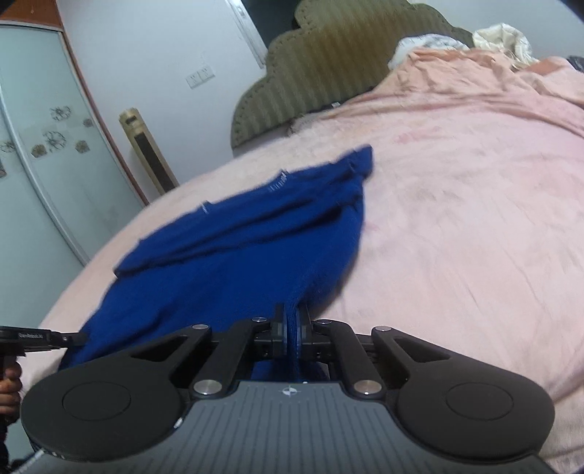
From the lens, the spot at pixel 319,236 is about 23.8 cm away.
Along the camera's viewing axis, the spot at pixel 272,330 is 10.0 cm out.
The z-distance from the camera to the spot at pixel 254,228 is 32.2 cm.
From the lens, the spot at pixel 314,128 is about 80.4 cm away.
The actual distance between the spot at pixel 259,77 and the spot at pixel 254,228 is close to 152.4 cm.
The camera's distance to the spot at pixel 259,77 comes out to 145.1 cm.
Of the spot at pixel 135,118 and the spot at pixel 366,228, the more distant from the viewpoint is the spot at pixel 135,118.
